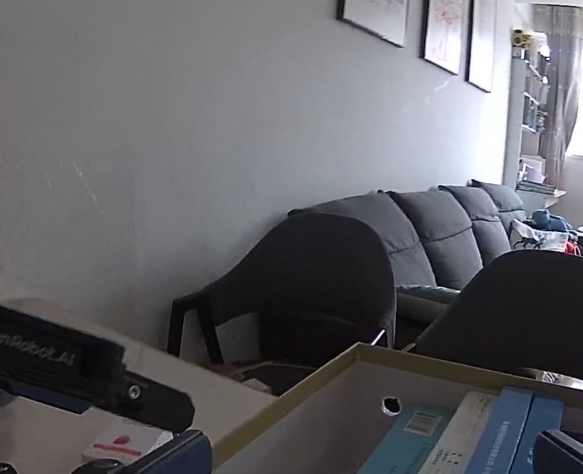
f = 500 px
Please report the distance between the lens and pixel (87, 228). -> 94.8 cm
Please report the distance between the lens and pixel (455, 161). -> 209.0 cm
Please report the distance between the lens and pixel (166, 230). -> 110.1 cm
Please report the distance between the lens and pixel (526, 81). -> 269.0 cm
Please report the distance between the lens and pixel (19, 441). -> 32.8 cm
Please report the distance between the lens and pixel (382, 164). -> 169.3 cm
